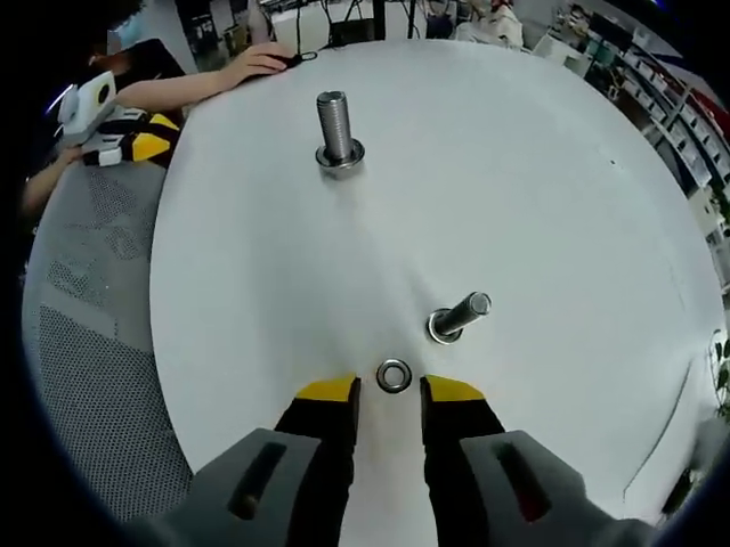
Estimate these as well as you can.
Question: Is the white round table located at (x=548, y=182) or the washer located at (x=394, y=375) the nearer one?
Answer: washer

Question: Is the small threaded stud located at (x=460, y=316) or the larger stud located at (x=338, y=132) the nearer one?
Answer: small threaded stud

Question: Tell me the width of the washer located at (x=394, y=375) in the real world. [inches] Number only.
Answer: 0.8

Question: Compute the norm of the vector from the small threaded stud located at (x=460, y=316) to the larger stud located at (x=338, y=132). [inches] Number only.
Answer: 5.4

